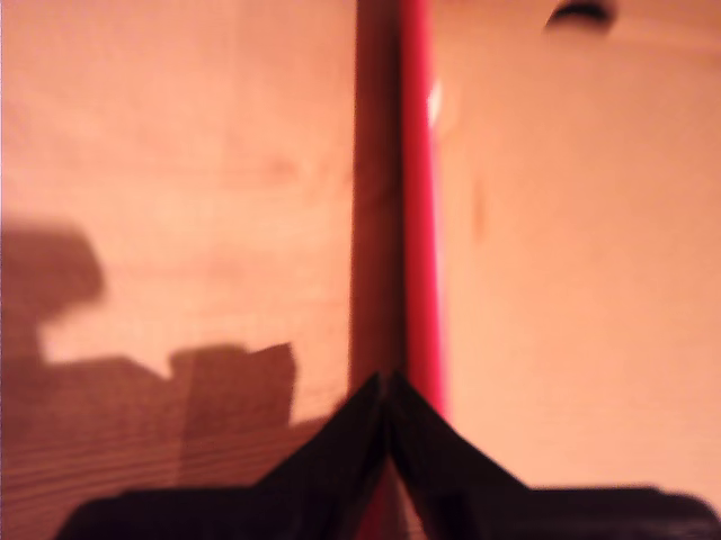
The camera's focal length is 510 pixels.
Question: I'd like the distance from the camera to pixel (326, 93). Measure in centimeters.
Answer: 25.2 centimeters.

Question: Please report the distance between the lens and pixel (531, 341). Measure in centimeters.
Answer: 25.4 centimeters.

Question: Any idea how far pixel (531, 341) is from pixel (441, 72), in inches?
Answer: 6.3 inches.

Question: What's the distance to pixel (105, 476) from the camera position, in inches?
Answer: 6.0 inches.

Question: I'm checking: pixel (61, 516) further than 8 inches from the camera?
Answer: No.

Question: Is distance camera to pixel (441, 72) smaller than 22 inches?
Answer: Yes.

